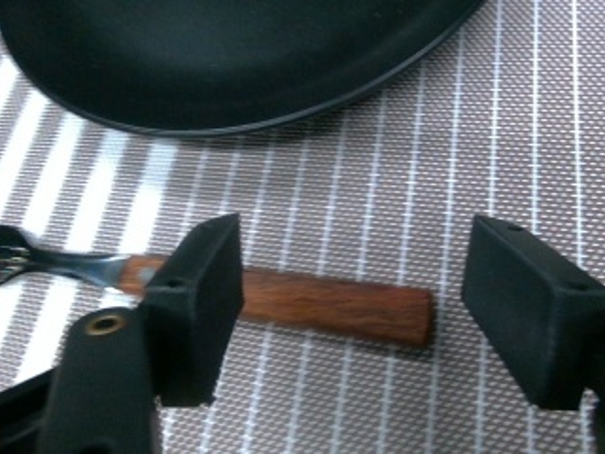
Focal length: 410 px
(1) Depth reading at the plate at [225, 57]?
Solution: 0.158 m.
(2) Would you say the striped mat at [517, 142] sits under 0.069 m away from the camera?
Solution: No.
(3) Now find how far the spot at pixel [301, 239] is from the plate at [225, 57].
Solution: 0.078 m.
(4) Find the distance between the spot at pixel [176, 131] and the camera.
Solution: 0.128 m.
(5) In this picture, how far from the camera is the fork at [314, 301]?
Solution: 0.120 m.
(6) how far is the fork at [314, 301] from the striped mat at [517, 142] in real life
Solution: 0.084 m.
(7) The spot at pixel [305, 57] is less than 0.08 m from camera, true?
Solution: No.
